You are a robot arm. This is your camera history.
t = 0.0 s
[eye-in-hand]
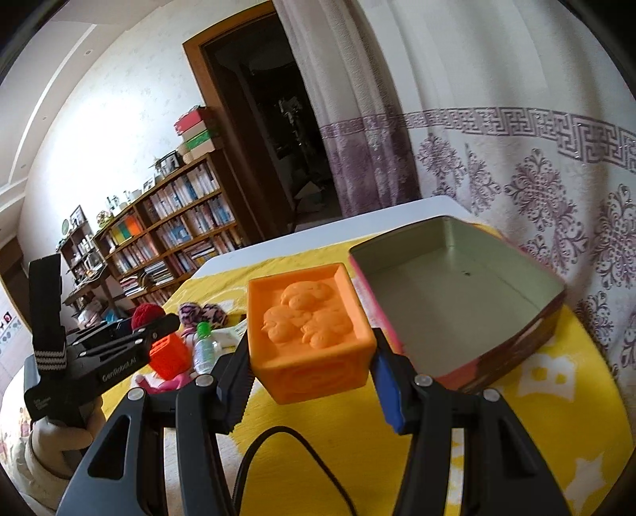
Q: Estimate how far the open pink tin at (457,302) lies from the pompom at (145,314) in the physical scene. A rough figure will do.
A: approximately 339 millimetres
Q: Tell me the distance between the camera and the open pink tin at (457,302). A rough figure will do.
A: approximately 254 millimetres
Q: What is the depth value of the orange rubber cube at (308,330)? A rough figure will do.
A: approximately 102 millimetres
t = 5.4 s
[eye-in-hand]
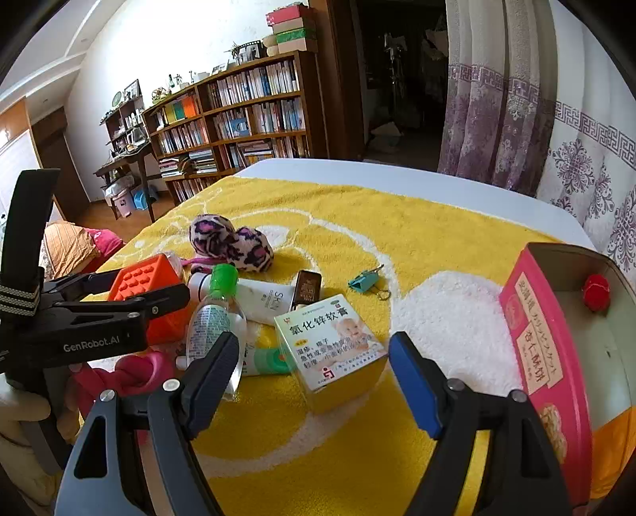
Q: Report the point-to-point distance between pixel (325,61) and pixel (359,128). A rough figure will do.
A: approximately 1107 millimetres
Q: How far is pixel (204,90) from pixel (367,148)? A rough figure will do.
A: approximately 1948 millimetres
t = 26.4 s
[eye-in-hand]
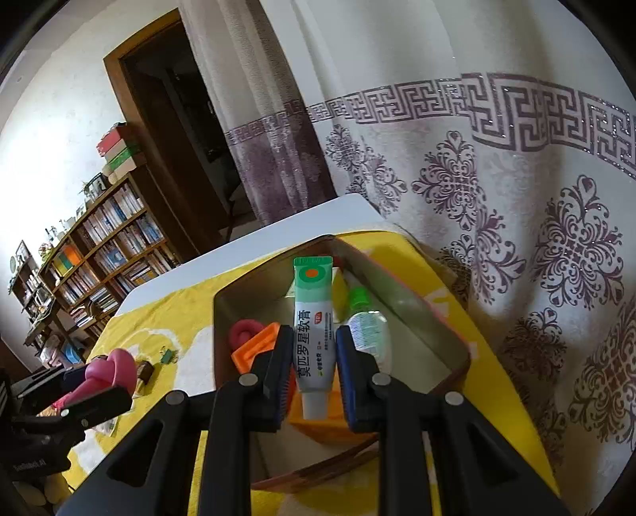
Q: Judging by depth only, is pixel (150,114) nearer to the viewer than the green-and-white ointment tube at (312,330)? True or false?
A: false
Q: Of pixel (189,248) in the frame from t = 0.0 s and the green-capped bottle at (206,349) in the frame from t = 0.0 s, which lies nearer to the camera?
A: the green-capped bottle at (206,349) in the frame from t = 0.0 s
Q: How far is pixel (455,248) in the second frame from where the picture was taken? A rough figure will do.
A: approximately 234 millimetres
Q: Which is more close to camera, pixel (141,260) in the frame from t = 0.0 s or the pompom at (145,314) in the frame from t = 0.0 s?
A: the pompom at (145,314) in the frame from t = 0.0 s
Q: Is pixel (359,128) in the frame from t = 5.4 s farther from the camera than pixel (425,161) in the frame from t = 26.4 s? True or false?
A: true
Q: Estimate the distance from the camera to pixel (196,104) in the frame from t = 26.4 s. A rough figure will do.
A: approximately 2677 millimetres
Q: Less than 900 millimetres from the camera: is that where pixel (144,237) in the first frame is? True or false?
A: false
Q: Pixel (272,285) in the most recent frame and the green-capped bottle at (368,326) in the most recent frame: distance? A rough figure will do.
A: approximately 157 millimetres
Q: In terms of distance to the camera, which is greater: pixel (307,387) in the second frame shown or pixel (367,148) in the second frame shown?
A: pixel (367,148) in the second frame shown
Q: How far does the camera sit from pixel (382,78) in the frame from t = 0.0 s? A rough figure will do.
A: approximately 535 millimetres
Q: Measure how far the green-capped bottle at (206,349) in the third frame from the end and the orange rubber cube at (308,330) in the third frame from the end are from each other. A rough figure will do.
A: approximately 251 millimetres
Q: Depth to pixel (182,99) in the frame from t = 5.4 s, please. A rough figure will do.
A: approximately 1359 millimetres
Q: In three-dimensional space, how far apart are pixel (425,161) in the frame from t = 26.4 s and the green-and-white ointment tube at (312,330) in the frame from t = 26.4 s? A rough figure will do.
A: approximately 272 millimetres
